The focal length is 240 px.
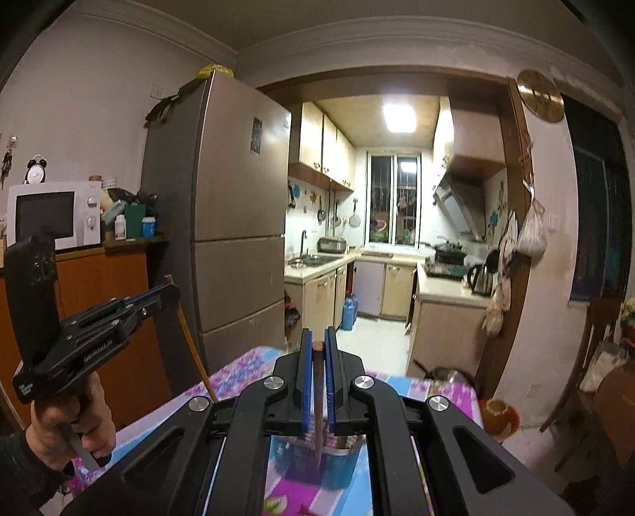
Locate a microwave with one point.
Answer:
[52,216]

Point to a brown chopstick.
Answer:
[318, 405]

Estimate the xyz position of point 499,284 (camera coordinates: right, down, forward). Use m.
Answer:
(1.008, 0.076, 1.064)

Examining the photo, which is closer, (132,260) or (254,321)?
(132,260)

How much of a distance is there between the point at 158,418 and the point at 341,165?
2840 millimetres

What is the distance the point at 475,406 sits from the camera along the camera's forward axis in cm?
49.1

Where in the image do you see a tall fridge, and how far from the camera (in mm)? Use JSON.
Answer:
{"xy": [234, 238], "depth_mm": 943}

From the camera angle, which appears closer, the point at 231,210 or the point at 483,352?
the point at 231,210

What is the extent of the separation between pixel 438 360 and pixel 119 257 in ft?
6.015

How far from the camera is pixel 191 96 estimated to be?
735 millimetres

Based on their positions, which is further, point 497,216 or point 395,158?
point 395,158

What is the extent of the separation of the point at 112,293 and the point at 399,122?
2.791 meters

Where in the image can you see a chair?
(587, 357)

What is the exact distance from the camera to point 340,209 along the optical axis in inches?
134.17

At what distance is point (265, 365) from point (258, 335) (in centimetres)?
41.8

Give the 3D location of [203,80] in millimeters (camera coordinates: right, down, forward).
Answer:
(-460, -774, 693)

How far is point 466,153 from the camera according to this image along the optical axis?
1.158 m

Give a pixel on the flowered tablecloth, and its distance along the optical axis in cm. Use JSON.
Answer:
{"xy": [246, 365], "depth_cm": 73.0}

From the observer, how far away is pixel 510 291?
100.2 centimetres

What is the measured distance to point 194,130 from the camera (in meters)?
0.733

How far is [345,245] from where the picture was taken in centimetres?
315.7

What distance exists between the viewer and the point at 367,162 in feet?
10.539
